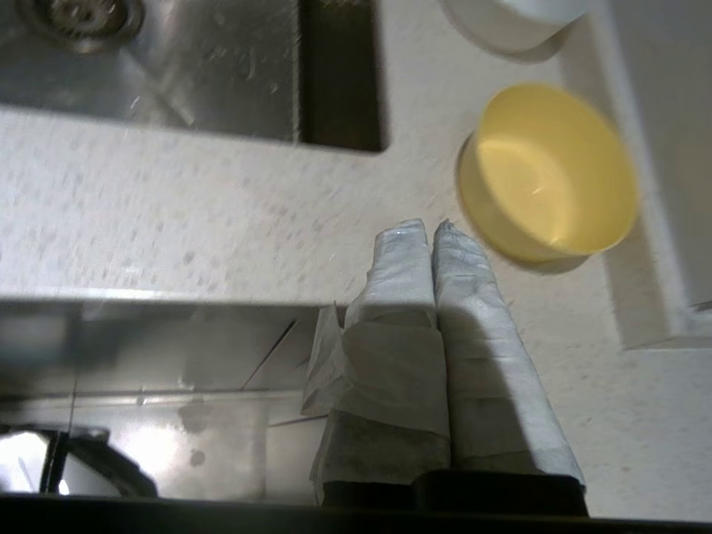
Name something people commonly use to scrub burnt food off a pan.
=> steel wool
What's the camera's distance to the spot at pixel (532, 322)?
=> 314 mm
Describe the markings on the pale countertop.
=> small greyish speckles
From where this photo was taken, how far away is the yellow bowl near (548, 172)?
=> 361 mm
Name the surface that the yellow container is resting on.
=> the pale countertop
Camera-to-spot at pixel (40, 242) range?
=> 241 mm
What is the distance between the camera and the spot at pixel (523, 193)?
=> 350 mm
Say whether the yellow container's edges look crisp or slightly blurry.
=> slightly blurry
